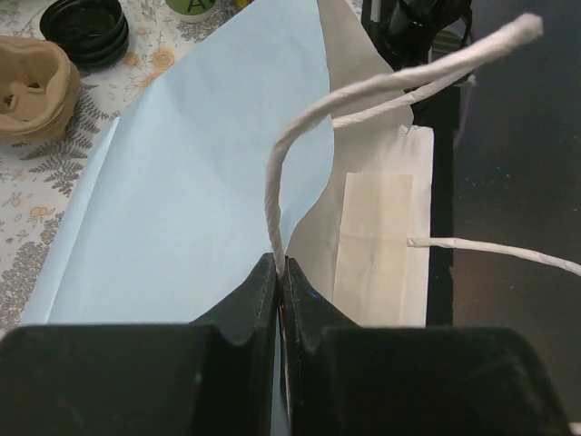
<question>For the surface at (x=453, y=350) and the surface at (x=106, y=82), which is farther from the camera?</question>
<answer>The surface at (x=106, y=82)</answer>
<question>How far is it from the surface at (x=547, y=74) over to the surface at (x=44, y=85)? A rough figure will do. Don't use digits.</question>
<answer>Six hundred forty-two millimetres</answer>
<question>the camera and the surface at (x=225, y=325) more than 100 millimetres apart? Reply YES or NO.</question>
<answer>NO</answer>
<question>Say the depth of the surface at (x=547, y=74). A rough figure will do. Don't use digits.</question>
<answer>Four hundred ninety-two millimetres</answer>
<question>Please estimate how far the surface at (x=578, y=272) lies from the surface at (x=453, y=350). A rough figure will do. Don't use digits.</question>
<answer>Four hundred ninety-nine millimetres</answer>
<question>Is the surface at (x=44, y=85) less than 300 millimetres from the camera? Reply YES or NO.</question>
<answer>NO</answer>
